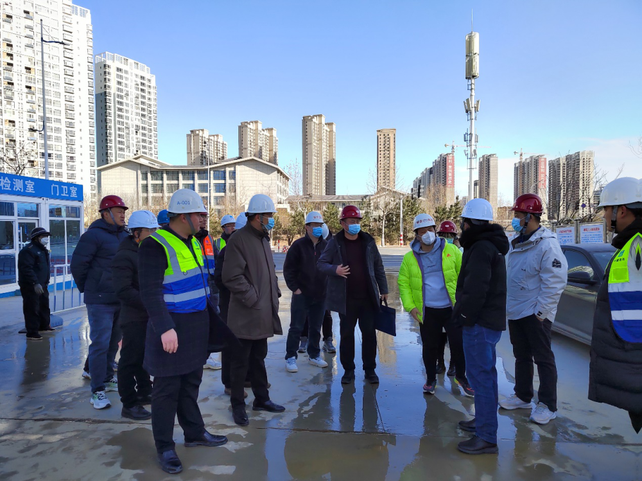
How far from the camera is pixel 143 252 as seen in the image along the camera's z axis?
114 inches

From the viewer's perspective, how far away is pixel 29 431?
3.55m

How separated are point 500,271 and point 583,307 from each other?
142 inches

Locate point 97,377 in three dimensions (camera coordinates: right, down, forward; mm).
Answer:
(-2224, 1366, 4090)

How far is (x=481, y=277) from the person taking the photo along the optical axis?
10.4ft

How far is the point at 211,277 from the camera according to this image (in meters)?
5.03

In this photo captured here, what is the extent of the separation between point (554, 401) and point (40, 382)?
550 cm

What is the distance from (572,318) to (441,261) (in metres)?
3.13

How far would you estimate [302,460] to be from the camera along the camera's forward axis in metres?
3.07

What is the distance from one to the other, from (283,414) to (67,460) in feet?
5.75

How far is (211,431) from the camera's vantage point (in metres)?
3.57

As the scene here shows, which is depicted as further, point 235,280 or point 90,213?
point 90,213

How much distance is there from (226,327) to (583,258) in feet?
18.5

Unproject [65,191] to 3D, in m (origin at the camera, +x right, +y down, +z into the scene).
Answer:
(-7.55, -1.46, 12.14)

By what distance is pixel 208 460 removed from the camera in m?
3.09

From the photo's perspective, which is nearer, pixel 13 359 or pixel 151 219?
pixel 151 219

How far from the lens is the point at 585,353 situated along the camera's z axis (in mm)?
5801

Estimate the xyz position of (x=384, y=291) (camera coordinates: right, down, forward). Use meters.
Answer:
(0.76, 0.61, 4.92)

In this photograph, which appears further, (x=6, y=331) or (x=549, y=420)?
(x=6, y=331)

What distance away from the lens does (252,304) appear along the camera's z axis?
12.4 ft

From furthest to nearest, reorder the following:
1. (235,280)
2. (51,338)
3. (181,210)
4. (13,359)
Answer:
(51,338)
(13,359)
(235,280)
(181,210)

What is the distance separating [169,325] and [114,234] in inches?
82.7

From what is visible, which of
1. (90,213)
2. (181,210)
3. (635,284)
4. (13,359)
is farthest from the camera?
(90,213)
